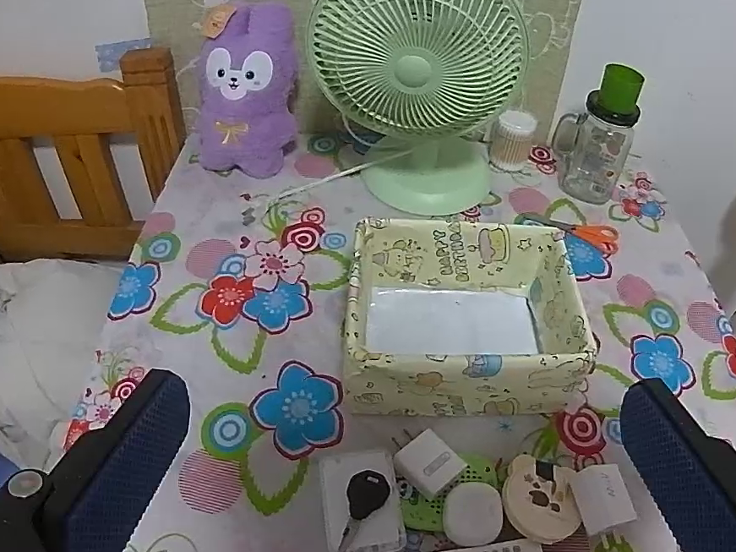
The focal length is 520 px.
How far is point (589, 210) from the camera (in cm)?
67.3
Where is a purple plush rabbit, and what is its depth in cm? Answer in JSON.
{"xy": [248, 67], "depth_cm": 60.3}
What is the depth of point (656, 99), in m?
0.741
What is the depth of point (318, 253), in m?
0.578
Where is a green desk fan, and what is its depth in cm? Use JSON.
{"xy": [417, 40], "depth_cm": 44.4}
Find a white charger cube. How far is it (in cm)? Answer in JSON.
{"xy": [426, 460], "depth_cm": 37.7}
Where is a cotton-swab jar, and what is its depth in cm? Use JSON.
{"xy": [515, 128], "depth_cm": 68.2}
